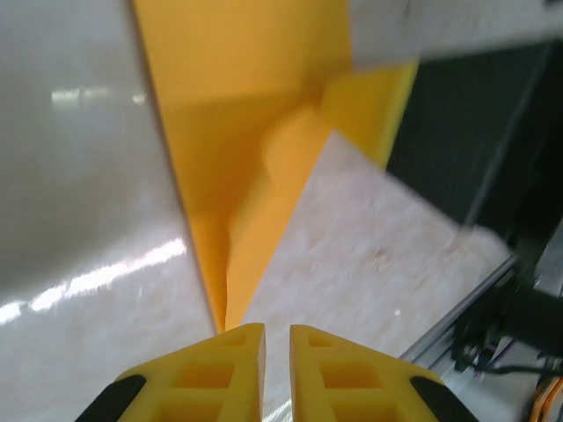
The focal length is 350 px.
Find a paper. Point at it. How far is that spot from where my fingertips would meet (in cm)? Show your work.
Where the fingertips would meet: pixel (278, 340), depth ≈ 9.4 cm
Paper: pixel (238, 132), depth ≈ 13.5 cm
Forward = object depth - fingertip depth = 13.5 - 9.4 = 4.1 cm
Right of the fingertips ≈ -1.5 cm
Down from the fingertips ≈ -6.6 cm
Straight-line distance = √(forward² + right² + down²) = √(4.1² + (-1.5)² + (-6.6)²) = 7.9 cm
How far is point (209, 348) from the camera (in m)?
0.075
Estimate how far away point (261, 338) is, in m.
0.083
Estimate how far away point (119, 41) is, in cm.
10.2
